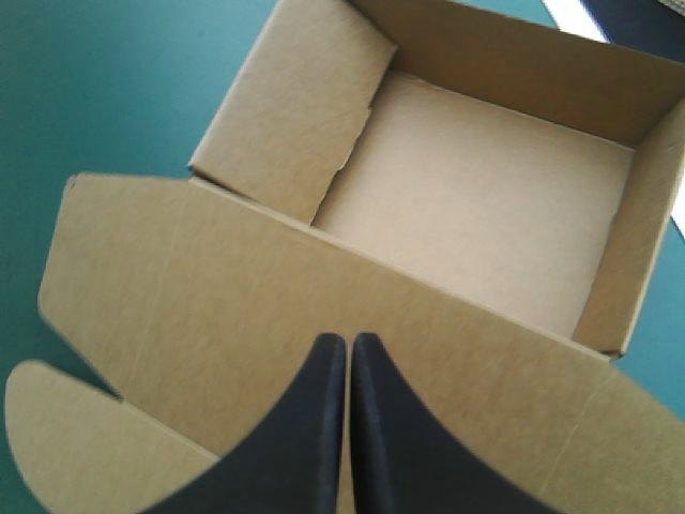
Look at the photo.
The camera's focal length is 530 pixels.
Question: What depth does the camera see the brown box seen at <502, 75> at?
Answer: 41.2 centimeters

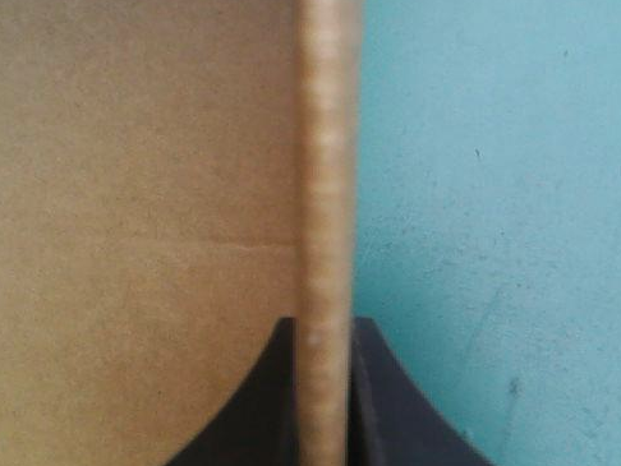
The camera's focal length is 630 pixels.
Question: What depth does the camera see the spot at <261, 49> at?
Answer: 15.6 centimeters

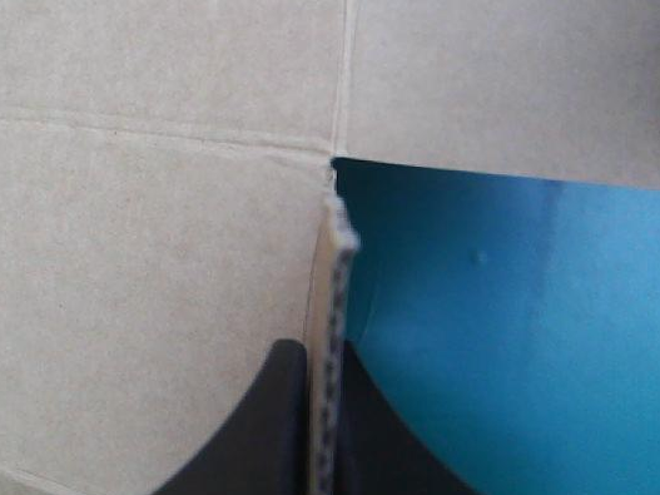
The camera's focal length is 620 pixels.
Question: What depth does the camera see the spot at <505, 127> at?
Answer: 19.7 centimeters

